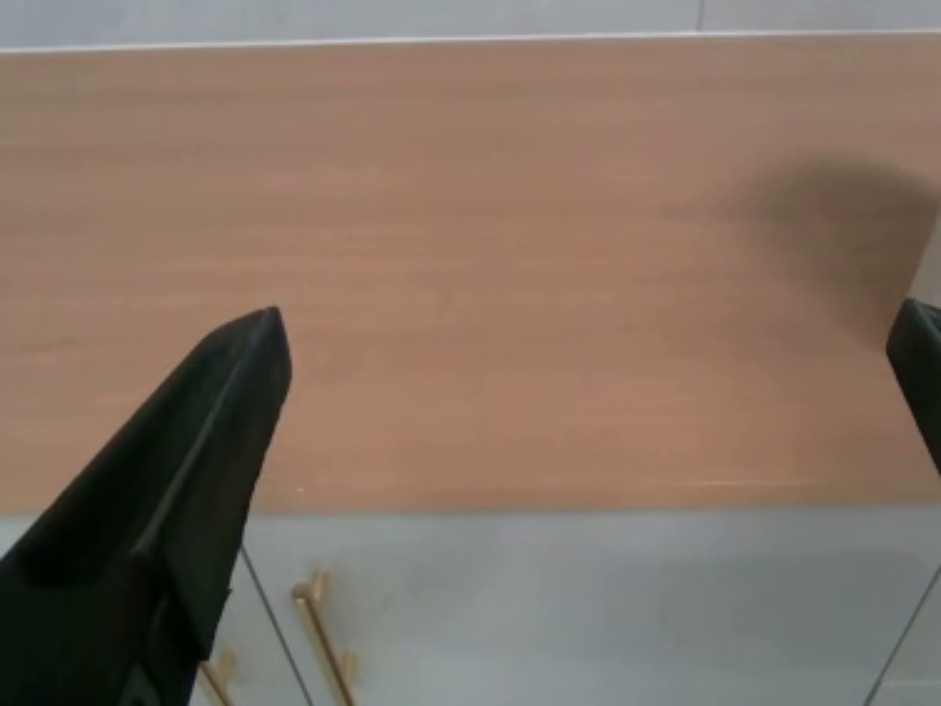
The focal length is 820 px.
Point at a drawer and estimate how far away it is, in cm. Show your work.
Position in the image: (632, 647)
Opposite edges: (290, 653), (894, 642)
Size in pixels = sqrt((894 - 290)**2 + (653 - 642)**2) = 604 px
True size ~ 39.5 cm
Depth = focal length * true size / size in pixels = 820 * 39.5 / 604 = 53.6 cm
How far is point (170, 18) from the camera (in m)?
0.828
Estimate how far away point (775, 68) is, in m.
0.791
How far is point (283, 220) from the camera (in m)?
0.580
